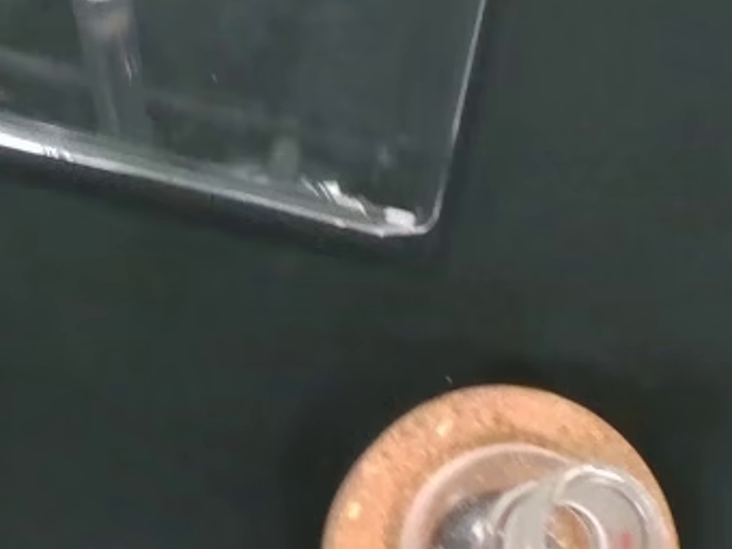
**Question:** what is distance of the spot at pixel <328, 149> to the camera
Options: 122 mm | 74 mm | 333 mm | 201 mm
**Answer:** 333 mm

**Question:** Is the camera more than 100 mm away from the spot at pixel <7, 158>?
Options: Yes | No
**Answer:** Yes

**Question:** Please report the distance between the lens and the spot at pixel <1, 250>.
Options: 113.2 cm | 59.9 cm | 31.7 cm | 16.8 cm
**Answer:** 31.7 cm

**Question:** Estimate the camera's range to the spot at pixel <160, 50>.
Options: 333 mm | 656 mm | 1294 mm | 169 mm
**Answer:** 333 mm

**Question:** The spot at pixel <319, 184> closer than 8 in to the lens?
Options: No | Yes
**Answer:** No

